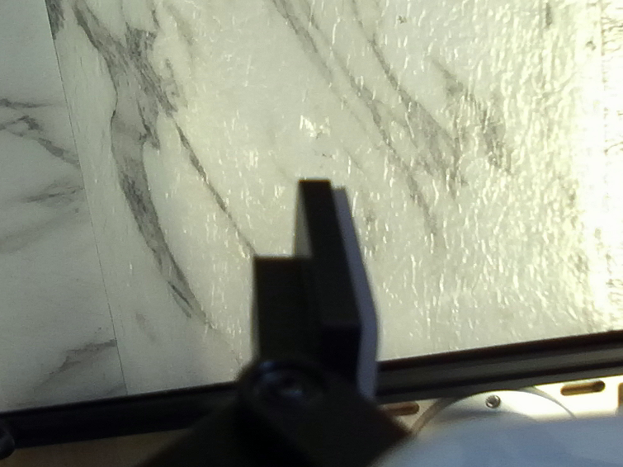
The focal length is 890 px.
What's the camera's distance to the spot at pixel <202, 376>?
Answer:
22.3 in.
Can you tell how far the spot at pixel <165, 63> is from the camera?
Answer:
19.8 in.
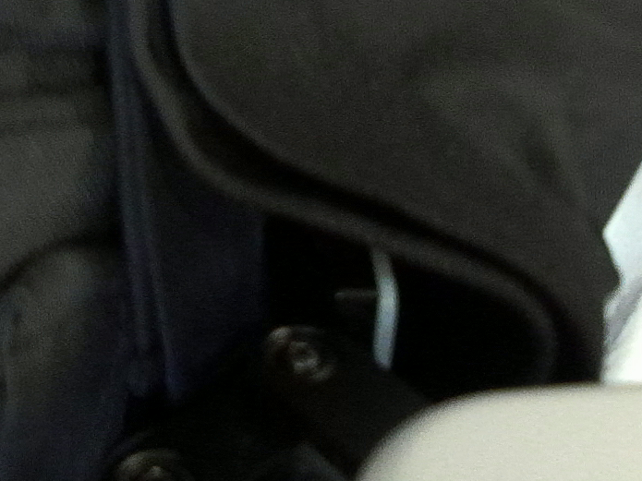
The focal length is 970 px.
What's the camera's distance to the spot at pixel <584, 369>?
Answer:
5.9 in.
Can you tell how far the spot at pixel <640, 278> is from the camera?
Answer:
15.2 in.
